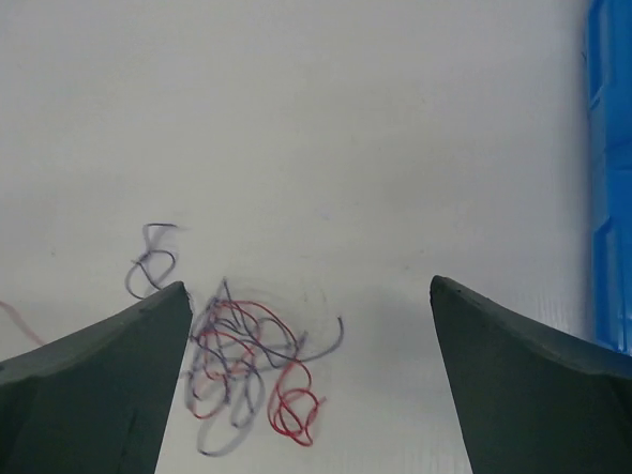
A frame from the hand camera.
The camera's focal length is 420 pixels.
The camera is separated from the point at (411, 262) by 321 millimeters.
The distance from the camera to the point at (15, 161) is 517 millimeters.
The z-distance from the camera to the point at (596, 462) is 66 millimeters.
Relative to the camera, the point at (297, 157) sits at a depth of 375 millimeters.
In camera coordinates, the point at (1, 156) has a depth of 528 millimeters.
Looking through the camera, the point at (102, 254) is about 434 millimeters away.
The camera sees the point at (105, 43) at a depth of 501 millimeters.
